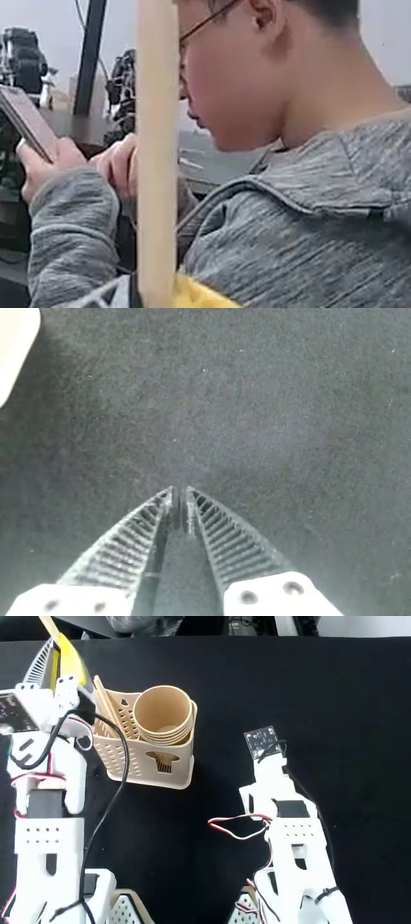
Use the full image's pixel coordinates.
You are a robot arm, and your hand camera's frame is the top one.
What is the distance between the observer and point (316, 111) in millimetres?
638

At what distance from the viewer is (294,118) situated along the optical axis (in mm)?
650

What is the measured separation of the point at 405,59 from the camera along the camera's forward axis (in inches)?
69.11

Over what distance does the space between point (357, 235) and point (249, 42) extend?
0.658 ft

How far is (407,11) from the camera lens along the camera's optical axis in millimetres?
1762

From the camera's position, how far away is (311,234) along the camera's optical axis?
528 mm

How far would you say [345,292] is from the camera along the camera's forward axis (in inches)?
20.27

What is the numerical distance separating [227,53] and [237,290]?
0.22 m

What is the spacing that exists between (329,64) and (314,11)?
0.05 meters

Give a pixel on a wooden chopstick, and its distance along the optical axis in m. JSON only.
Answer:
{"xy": [156, 142], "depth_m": 0.129}

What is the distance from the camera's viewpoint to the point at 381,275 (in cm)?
52.4

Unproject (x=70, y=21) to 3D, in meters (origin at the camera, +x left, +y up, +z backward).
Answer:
(0.359, 0.353, -1.916)

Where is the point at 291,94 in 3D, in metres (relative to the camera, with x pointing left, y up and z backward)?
(-0.076, 0.053, -0.643)

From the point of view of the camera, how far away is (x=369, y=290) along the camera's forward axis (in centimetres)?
51.9

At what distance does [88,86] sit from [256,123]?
0.93 m
